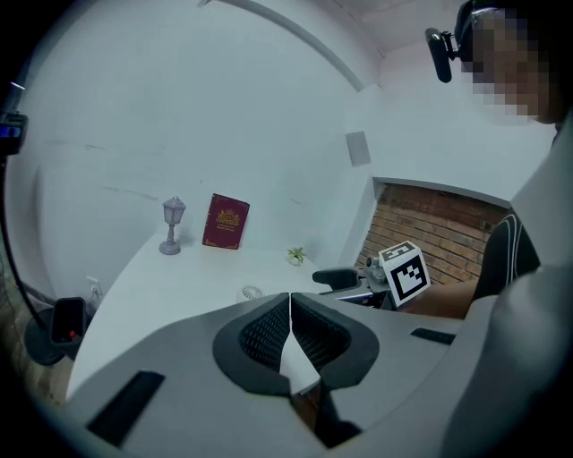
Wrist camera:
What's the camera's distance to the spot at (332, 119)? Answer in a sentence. In camera coordinates, the spot at (332, 119) has a depth of 27 in.
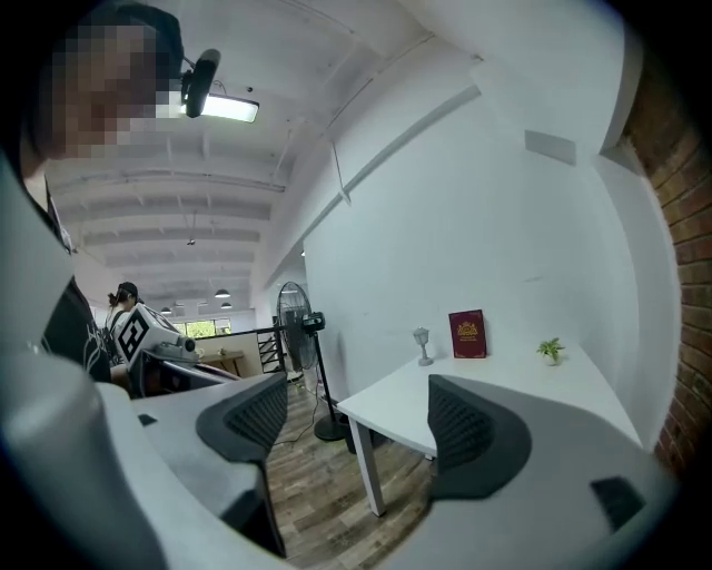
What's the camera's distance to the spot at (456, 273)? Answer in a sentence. In camera coordinates, the spot at (456, 273) has a depth of 30 in.
